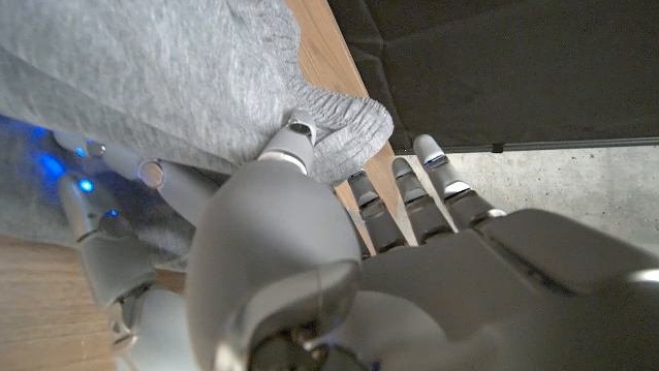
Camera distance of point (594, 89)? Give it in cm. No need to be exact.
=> roughly 40cm
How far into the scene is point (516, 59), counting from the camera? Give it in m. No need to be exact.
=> roughly 0.37m
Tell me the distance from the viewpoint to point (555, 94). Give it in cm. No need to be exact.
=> roughly 42cm
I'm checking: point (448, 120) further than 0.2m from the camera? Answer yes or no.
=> yes
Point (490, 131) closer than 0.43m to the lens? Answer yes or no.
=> no
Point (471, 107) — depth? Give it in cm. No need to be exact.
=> roughly 49cm
